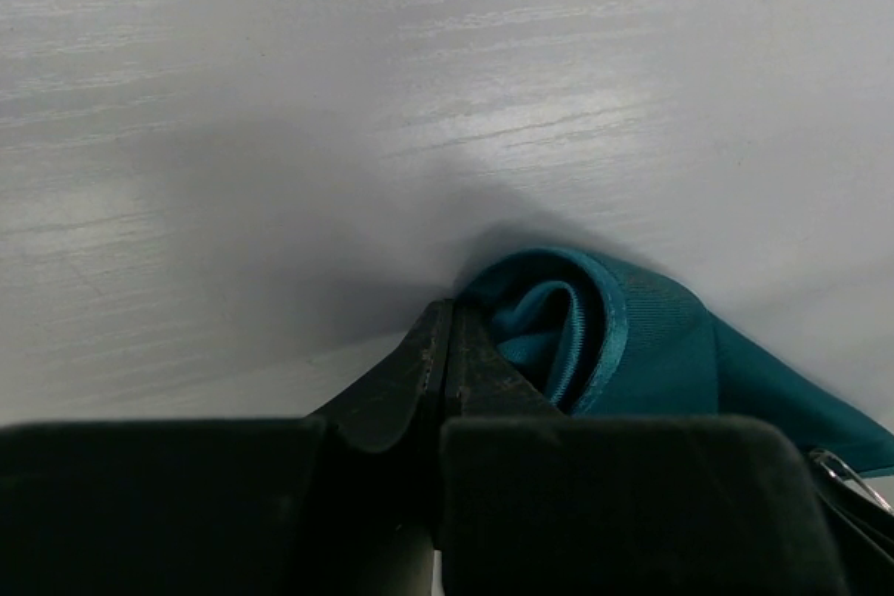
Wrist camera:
(1) What's the lateral misalignment of the gathered napkin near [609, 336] relative to the jaws (metres)? Positive means right.
Solution: +0.039
